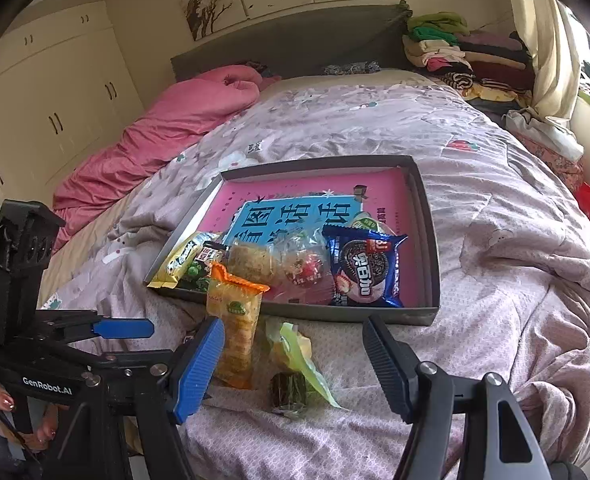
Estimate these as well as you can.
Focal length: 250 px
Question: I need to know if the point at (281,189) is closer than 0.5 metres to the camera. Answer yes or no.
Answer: Yes

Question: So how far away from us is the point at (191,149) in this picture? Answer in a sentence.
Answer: By my estimate, the point at (191,149) is 0.694 metres from the camera.

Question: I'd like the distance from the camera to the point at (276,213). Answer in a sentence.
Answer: In camera coordinates, the point at (276,213) has a depth of 0.317 metres.

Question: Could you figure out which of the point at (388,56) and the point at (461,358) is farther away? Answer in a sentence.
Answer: Of the point at (388,56) and the point at (461,358), the one farther from the camera is the point at (388,56).

